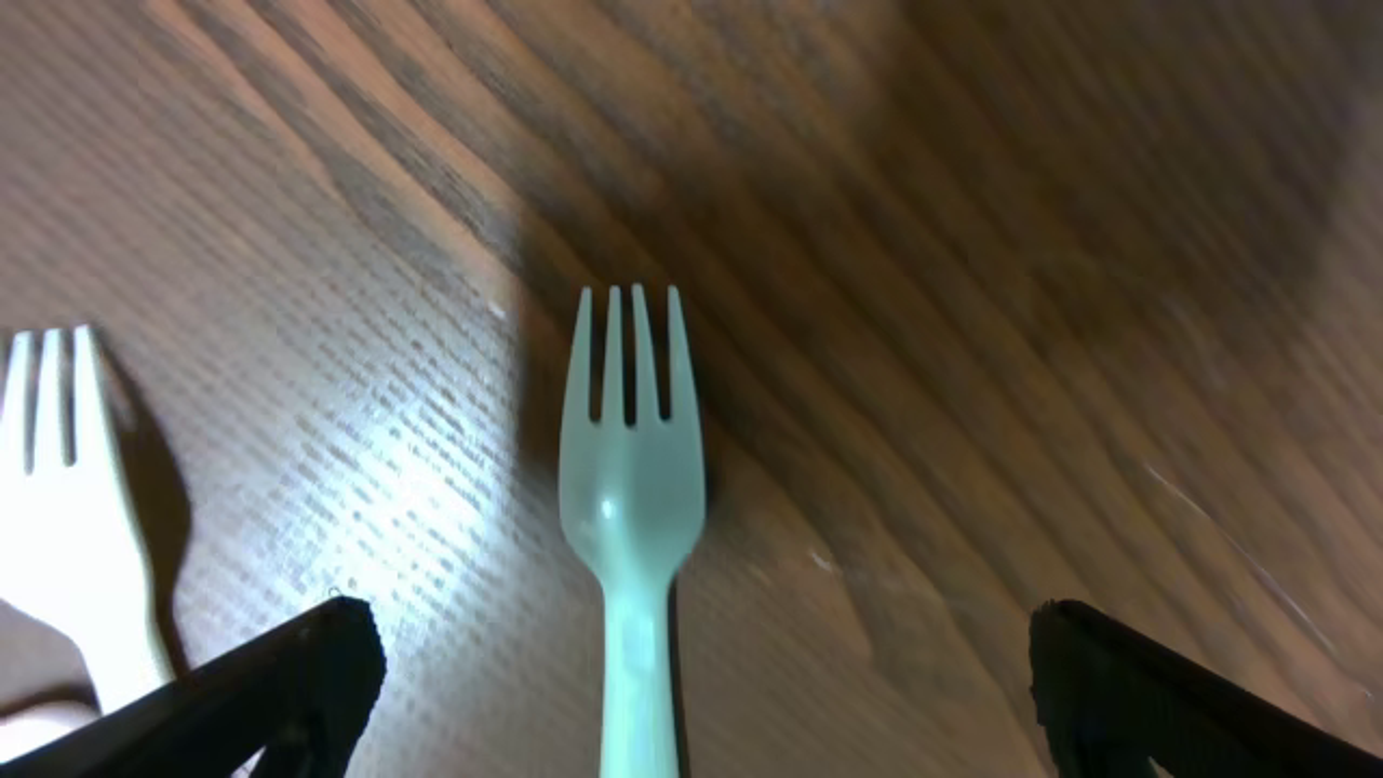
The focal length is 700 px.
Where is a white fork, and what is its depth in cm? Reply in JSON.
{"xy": [632, 467], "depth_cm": 12.2}
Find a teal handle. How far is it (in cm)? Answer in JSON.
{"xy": [640, 725], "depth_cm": 14.4}
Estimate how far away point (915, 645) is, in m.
0.148
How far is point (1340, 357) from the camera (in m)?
0.138
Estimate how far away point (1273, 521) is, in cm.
14.6
